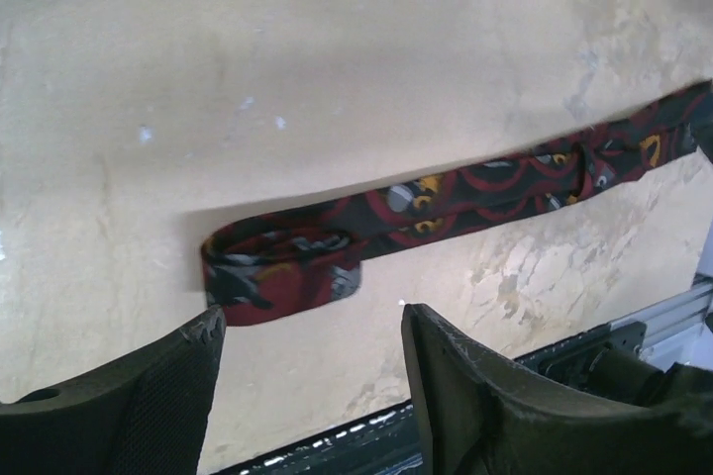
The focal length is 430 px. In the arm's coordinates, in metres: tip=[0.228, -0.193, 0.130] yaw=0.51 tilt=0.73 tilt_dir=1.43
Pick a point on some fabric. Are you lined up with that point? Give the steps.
Fabric: at (283, 257)
Where the gripper would land if lowered vertically: (256, 257)
Error right in the picture ≈ 0.014 m
Error up in the picture ≈ -0.002 m
Picture right, in the arm's axes = (cos(yaw), sin(yaw)) = (cos(0.51), sin(0.51)) = (0.873, 0.488)
Picture up, in the arm's axes = (-sin(yaw), cos(yaw)) = (-0.488, 0.873)
Move = error right × picture right + error up × picture up = 0.014 × (0.873, 0.488) + (-0.002) × (-0.488, 0.873) = (0.013, 0.005) m
Goal = tip + move = (0.228, -0.193) + (0.013, 0.005) = (0.241, -0.188) m
Length of the move = √(0.013² + 0.005²) = 0.014 m
Lined up (within 0.02 m)? 0.014 < 0.02, so yes
